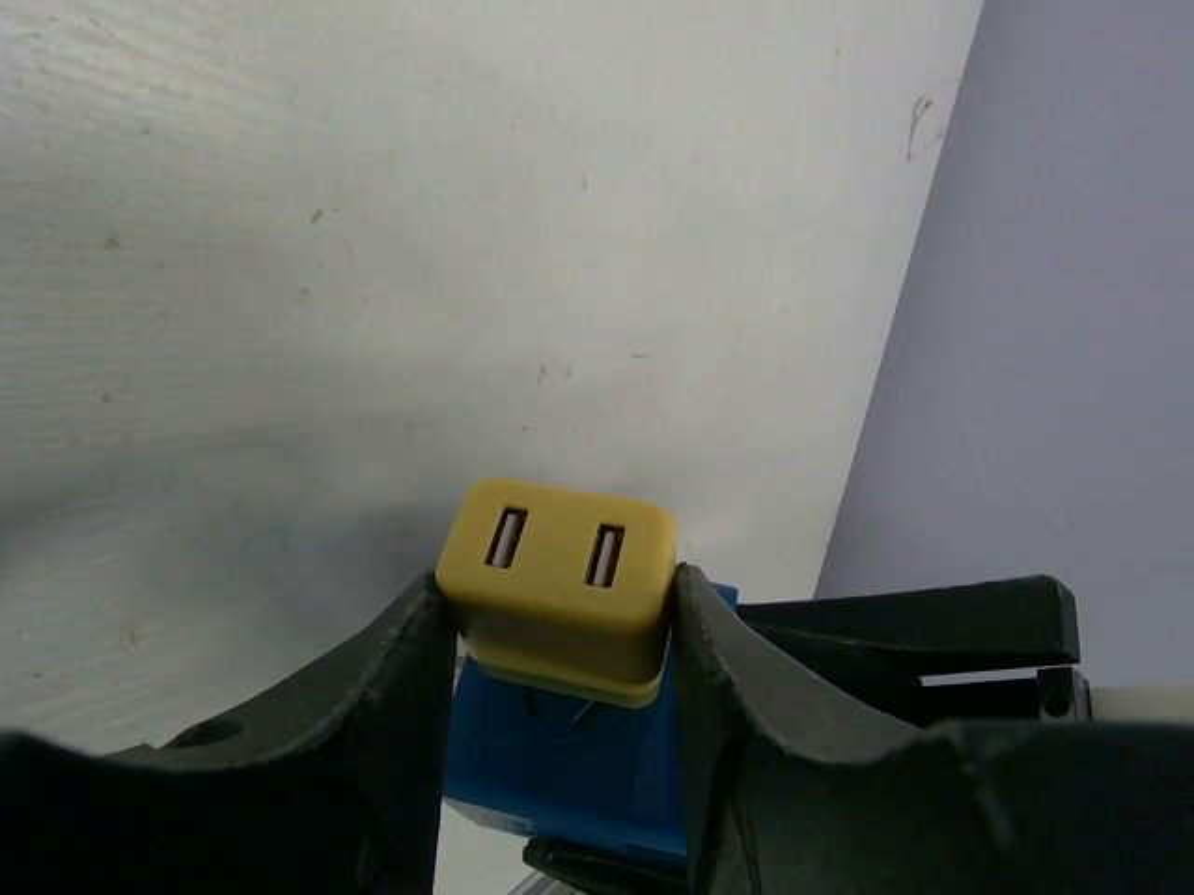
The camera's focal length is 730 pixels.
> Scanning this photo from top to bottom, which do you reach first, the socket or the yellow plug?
The yellow plug.
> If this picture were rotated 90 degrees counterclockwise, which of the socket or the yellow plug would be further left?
The yellow plug.
